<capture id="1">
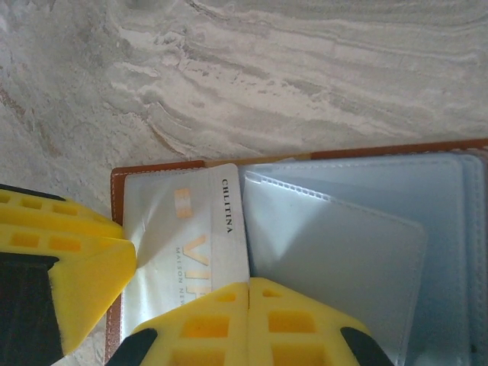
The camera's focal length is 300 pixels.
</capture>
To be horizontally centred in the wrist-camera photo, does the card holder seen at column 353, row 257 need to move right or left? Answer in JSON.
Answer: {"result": "left"}
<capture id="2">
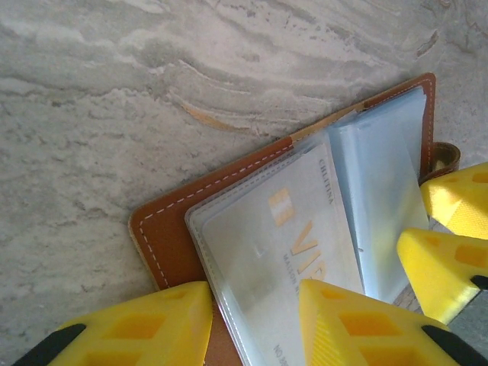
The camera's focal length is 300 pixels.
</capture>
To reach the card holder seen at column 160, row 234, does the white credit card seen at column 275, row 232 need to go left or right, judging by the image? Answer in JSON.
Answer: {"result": "left"}
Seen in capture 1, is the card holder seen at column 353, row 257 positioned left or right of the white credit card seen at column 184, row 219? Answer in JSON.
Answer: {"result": "right"}
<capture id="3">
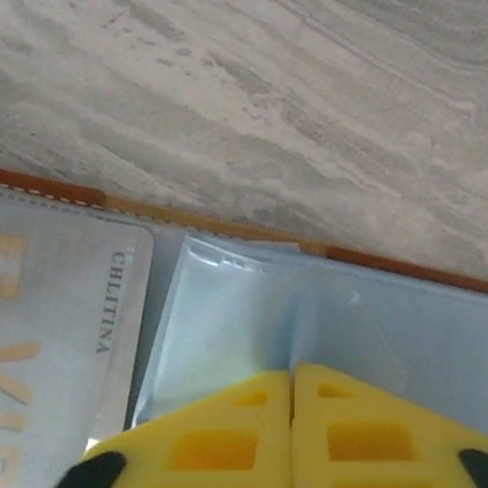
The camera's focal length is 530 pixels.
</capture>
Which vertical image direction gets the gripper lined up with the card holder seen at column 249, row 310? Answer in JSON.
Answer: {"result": "up"}
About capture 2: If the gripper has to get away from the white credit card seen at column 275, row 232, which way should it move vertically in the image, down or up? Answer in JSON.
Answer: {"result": "down"}
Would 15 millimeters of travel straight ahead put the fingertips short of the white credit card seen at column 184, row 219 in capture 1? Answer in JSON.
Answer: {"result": true}
